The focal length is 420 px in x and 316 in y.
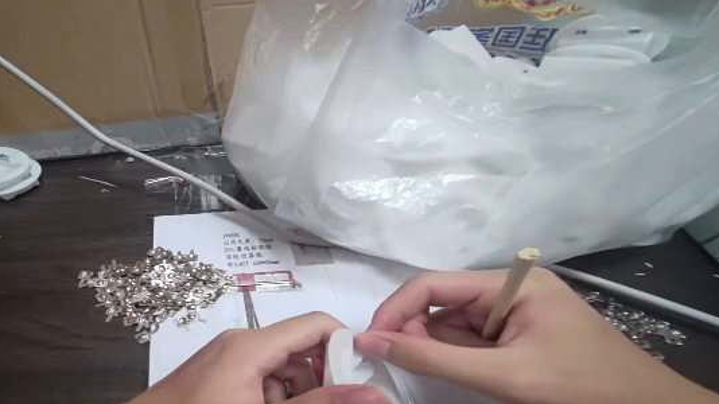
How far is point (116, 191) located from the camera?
0.337 meters

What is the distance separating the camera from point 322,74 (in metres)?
0.246

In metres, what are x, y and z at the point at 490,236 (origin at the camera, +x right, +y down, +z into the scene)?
(0.074, 0.030, 0.286)

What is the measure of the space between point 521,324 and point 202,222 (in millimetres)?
235

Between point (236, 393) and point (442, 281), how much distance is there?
10.4 cm

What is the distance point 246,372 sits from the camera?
5.91 inches

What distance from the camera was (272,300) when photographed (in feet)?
0.870

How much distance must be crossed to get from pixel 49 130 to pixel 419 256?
0.347 metres

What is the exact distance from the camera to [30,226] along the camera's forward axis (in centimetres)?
28.8

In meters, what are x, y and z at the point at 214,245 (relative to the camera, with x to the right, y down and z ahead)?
(-0.105, 0.040, 0.300)

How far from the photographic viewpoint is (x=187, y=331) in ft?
0.757

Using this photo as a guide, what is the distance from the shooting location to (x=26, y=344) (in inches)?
7.83

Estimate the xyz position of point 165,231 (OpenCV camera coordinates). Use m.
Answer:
(-0.146, 0.025, 0.305)

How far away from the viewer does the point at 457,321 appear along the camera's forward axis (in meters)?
0.209

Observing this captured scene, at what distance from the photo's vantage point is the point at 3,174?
1.002 ft
